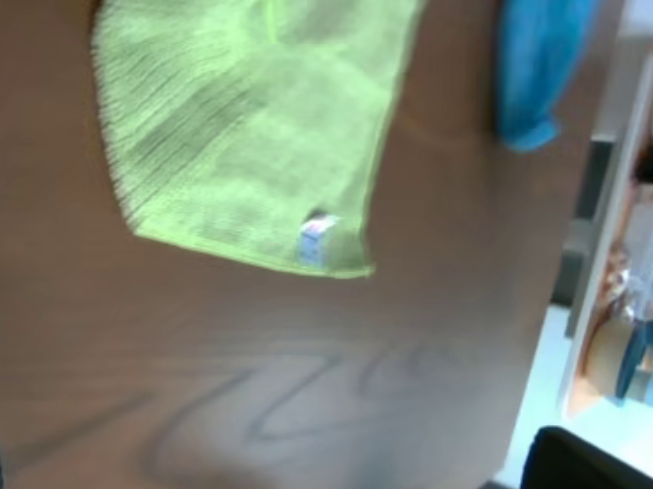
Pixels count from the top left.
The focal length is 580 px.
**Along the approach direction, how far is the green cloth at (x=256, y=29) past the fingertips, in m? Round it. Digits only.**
0.25

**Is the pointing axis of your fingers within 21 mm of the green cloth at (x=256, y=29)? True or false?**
False.

